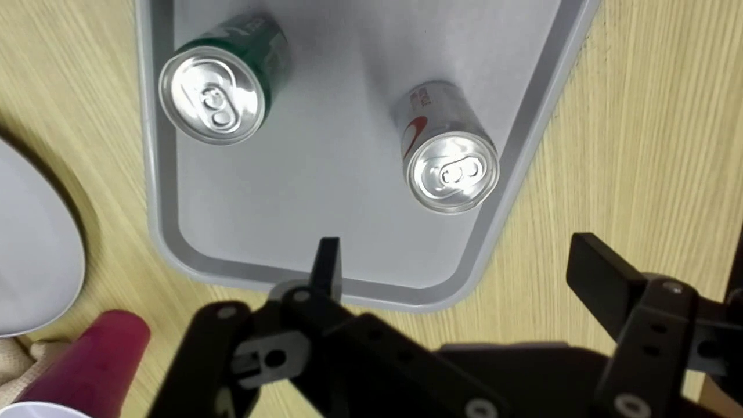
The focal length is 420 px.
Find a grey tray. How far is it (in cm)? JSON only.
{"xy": [248, 199], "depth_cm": 37.5}
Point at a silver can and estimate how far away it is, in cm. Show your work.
Pixel: (450, 154)
Edge pixels: (403, 170), (481, 127)
Size in the image = √((481 − 403)² + (170 − 127)²) = 89 px
True size ≈ 5.1 cm
Depth = focal length × true size / size in the image = 420 × 5.1 / 89 = 24.1 cm
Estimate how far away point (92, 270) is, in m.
0.41
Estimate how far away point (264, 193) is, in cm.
37.3
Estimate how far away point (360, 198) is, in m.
0.38
